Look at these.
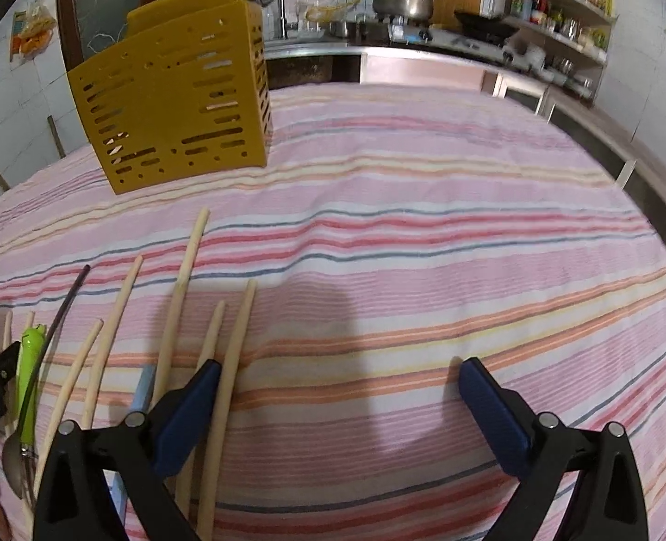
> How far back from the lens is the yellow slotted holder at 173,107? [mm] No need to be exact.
Roughly 157 mm from the viewpoint.
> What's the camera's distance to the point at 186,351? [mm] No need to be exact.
Approximately 113 mm.
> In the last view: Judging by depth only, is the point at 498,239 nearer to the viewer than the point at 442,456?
No
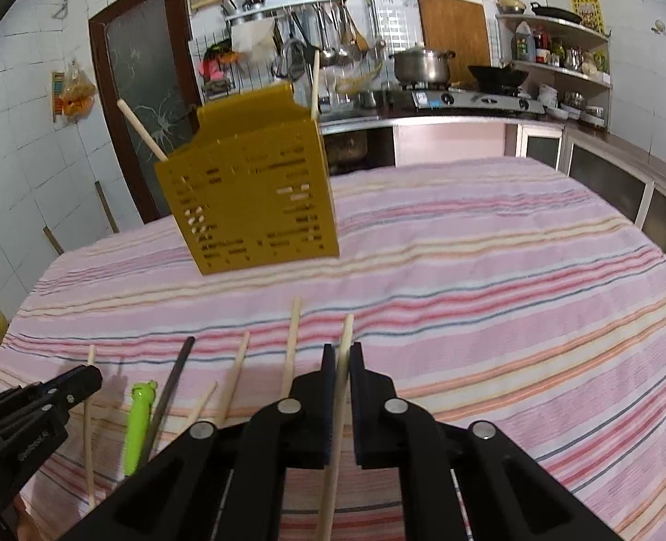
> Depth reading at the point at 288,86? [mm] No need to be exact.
About 243 mm.
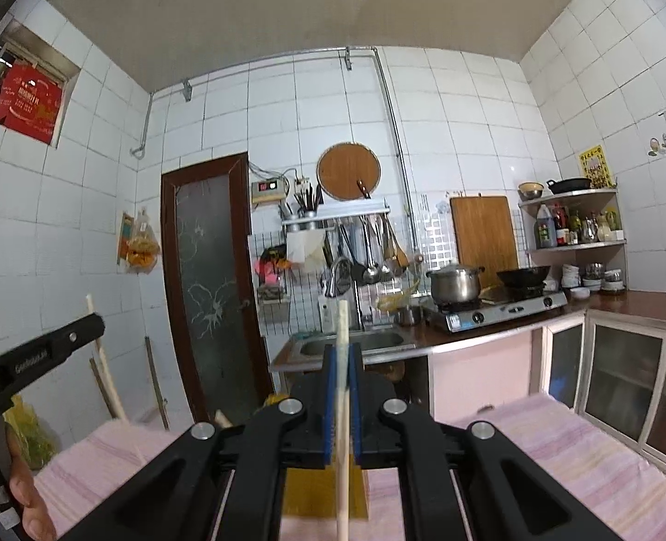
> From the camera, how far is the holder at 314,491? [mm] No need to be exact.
274 mm or so.
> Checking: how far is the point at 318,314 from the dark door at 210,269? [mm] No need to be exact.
It comes to 722 mm.
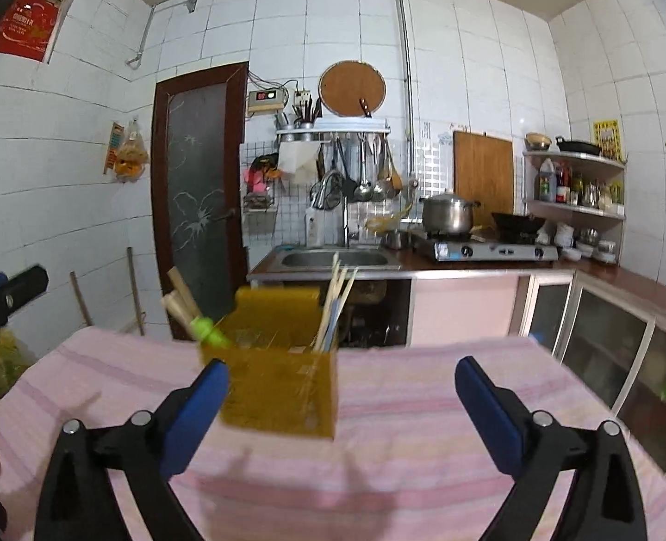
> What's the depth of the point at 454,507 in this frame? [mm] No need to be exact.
Maybe 185 mm.
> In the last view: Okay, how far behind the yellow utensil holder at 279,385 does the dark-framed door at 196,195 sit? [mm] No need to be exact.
Approximately 1243 mm.
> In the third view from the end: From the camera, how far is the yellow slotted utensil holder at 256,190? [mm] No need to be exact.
It's roughly 232 mm from the lens.
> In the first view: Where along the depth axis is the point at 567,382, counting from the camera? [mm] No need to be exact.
Roughly 94 mm.
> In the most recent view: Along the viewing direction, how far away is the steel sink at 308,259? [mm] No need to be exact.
About 1254 mm.
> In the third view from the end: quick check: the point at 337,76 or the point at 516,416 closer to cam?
The point at 516,416, I think.
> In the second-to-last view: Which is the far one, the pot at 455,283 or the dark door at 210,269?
The dark door lies farther out.
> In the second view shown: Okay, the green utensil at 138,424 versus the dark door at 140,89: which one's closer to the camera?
The green utensil is in front.
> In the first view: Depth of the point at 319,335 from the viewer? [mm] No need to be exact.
It's 117 mm away.
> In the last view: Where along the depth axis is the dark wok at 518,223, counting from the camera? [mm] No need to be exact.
1173 mm or so.
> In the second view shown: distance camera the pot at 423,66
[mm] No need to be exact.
It's roughly 898 mm from the lens.
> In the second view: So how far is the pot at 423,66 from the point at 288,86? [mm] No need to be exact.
They're about 1006 mm apart.
